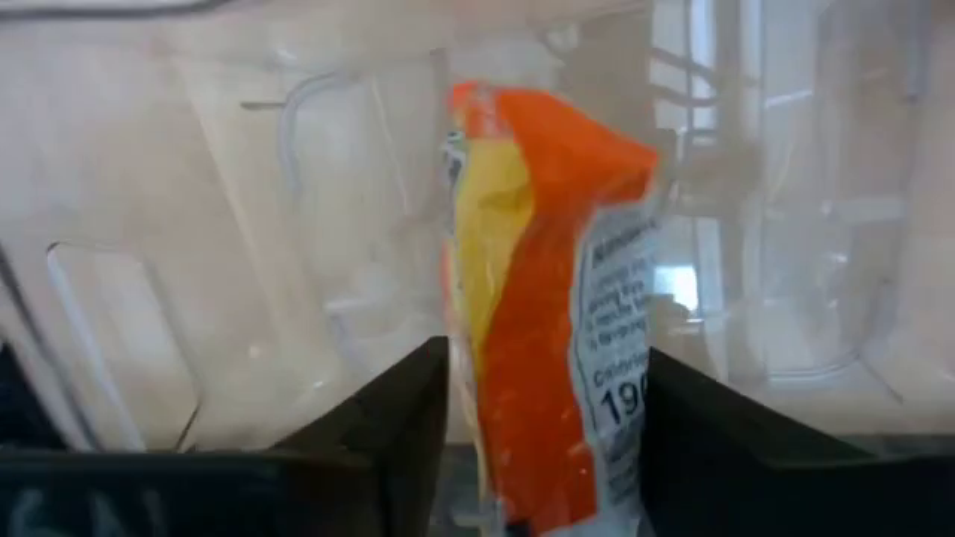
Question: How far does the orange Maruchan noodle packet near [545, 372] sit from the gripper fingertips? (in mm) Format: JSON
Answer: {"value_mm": 37}

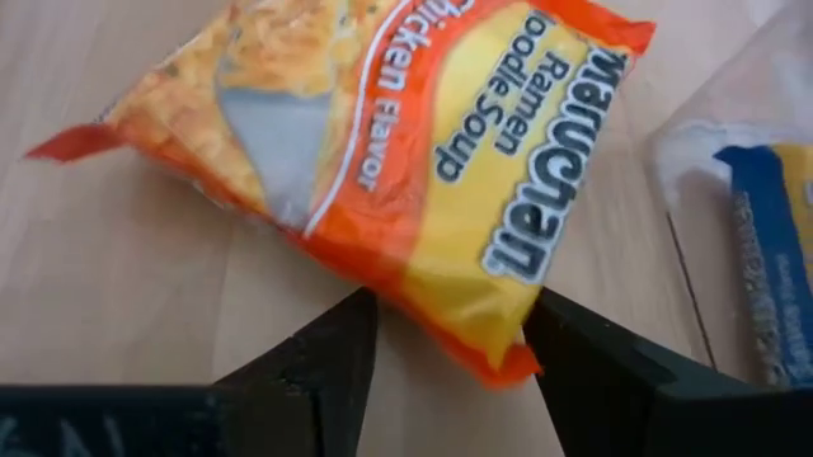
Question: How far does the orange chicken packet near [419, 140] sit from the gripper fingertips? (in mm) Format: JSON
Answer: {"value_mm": 42}

